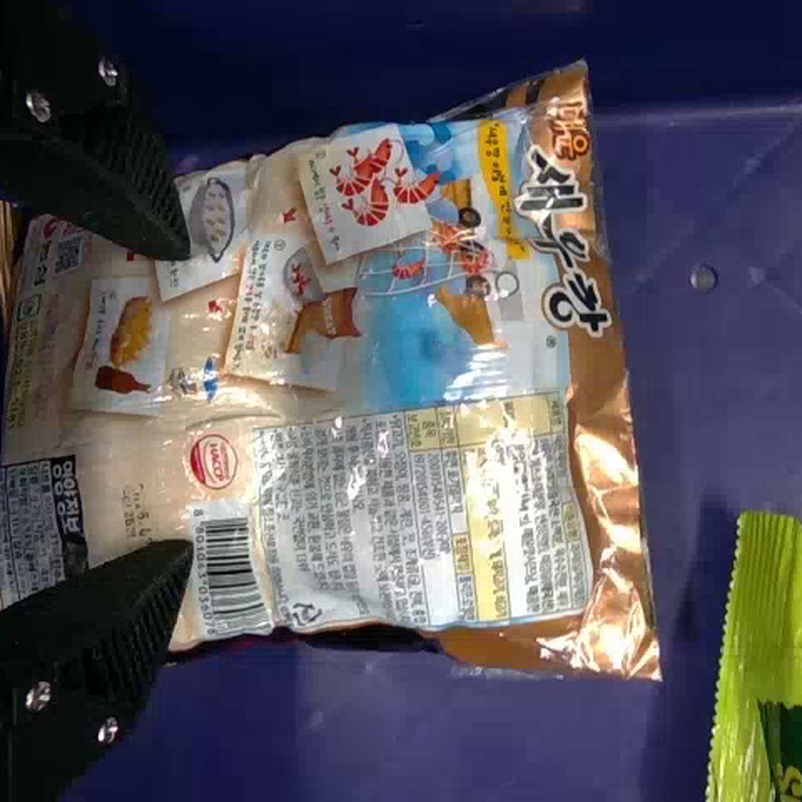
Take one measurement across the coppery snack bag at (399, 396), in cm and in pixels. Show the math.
True span ~ 15.5 cm
Edge pixels: (6, 442), (623, 370)
Apparent span = sqrt((623 - 6)**2 + (442 - 370)**2) = 621 px
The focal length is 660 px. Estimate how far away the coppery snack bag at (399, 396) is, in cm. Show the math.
Depth = focal length * true span / apparent span = 660 * 15.5 / 621 = 16.5 cm
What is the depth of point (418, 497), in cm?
14.8
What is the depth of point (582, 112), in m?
0.159
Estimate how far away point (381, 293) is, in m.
0.155
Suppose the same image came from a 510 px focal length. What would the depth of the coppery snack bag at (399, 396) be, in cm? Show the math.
Depth = focal length * true span / apparent span = 510 * 15.5 / 621 = 12.7 cm
